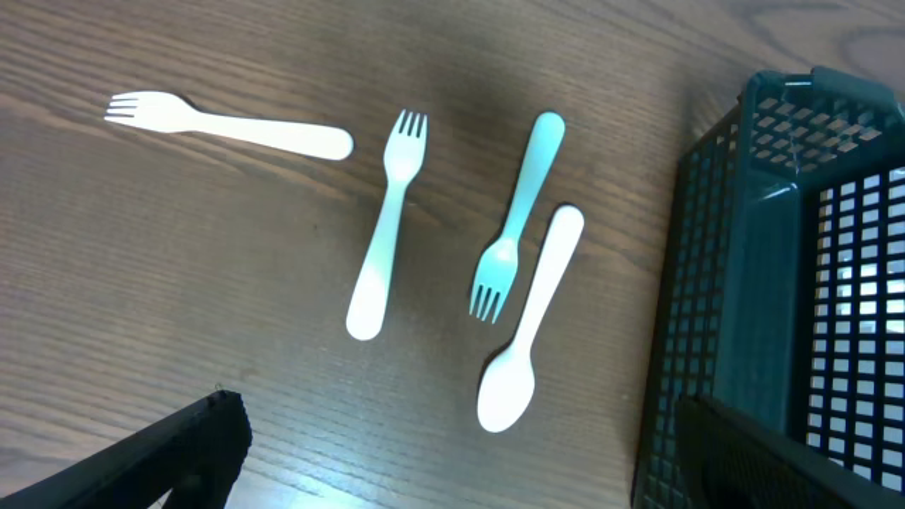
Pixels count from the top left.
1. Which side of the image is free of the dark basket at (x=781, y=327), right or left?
Left.
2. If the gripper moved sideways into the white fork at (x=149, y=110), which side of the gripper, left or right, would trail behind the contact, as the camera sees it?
Right.
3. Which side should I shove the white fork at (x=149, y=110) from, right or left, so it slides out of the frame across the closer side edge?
Right.
